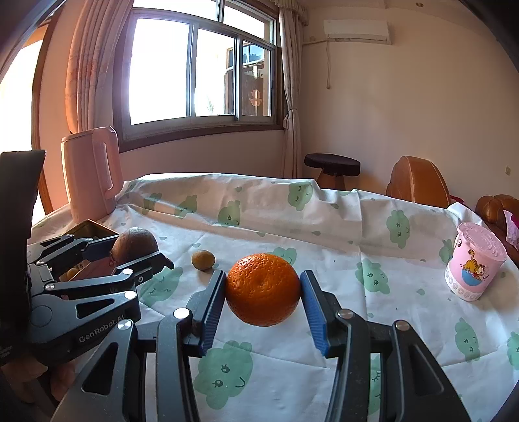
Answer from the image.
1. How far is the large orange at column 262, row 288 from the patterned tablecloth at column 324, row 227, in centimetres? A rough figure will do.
21 cm.
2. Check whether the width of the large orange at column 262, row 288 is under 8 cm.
Yes.
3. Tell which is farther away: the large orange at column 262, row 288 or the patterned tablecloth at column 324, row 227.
The patterned tablecloth.
